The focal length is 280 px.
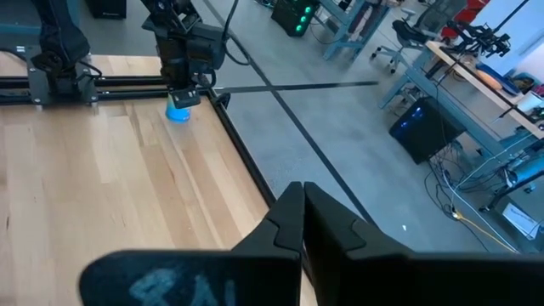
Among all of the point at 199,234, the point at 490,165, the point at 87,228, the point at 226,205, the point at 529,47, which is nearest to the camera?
the point at 87,228

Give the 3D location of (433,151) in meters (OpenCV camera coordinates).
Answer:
(1.613, 0.001, 2.705)

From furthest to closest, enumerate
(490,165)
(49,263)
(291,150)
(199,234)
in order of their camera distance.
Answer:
(490,165) → (291,150) → (199,234) → (49,263)

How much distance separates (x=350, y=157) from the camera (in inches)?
98.19

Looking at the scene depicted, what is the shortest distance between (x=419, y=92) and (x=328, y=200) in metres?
3.621

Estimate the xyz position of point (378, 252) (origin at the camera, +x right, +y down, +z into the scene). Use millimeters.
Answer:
(23, 21, 57)

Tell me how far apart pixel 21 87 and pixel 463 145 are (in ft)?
11.671

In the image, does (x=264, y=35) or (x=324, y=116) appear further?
(x=264, y=35)

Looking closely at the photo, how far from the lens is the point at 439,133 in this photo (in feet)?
8.667

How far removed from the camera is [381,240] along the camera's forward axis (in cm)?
6.3

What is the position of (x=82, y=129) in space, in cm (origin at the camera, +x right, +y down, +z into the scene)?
(-43.3, -5.1, 63.1)

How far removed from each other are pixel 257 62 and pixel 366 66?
1969 mm

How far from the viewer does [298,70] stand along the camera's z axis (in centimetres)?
320.5

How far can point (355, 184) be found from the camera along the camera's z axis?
2291 millimetres

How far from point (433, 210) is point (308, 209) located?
282.0 cm

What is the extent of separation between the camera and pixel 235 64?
2773mm

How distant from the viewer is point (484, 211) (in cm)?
270.2

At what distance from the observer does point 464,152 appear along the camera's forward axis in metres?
2.923

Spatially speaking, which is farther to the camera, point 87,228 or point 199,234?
point 199,234

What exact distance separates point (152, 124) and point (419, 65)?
3.102 m

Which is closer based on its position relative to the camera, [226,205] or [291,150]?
[226,205]

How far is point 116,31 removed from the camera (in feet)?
7.834

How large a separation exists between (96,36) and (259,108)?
1.461 metres
